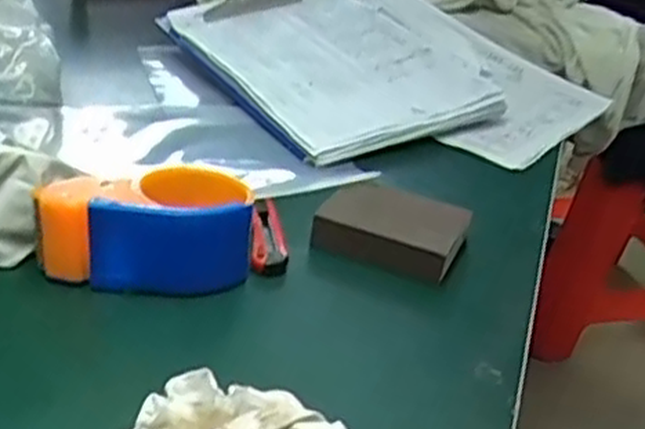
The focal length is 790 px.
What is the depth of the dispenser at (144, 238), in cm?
52.0
